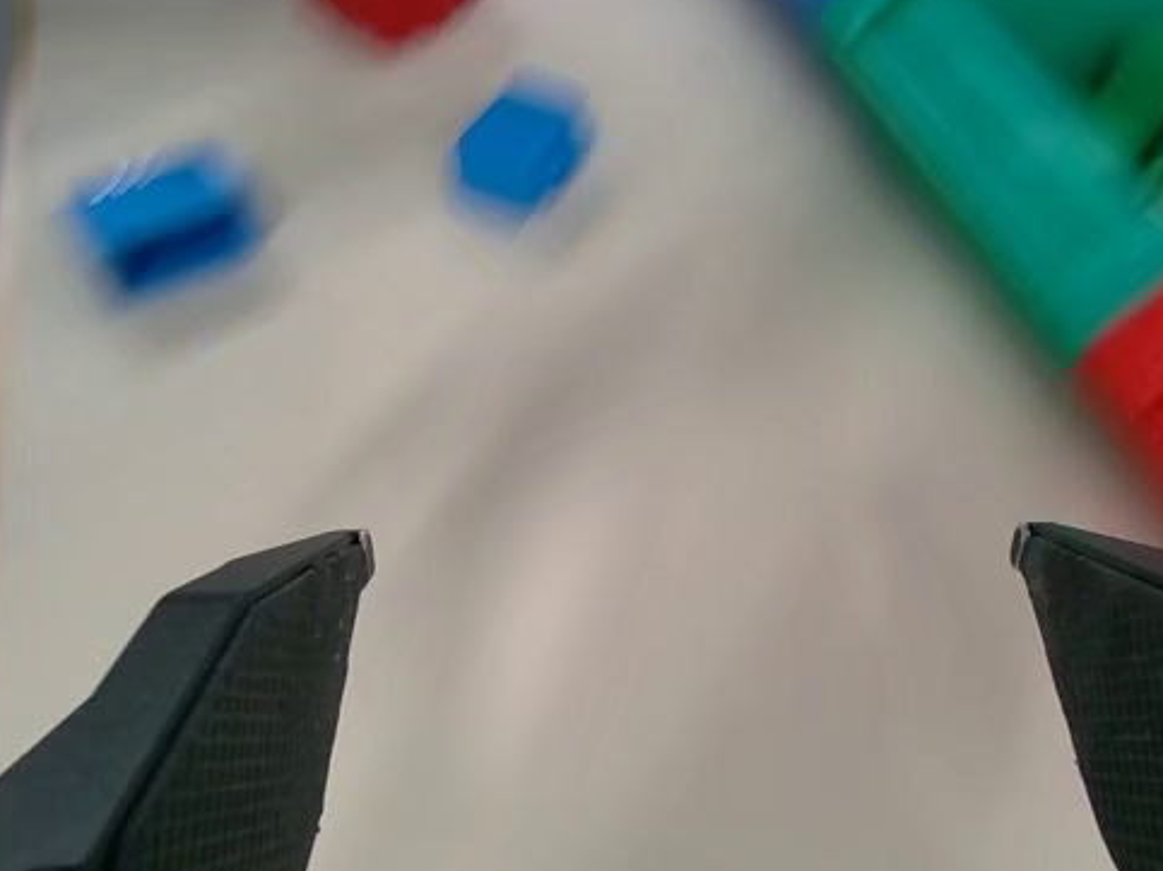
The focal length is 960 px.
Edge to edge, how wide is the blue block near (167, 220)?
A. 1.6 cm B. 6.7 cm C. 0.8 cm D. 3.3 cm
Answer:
D
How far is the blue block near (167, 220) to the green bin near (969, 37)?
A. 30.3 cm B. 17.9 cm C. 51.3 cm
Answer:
B
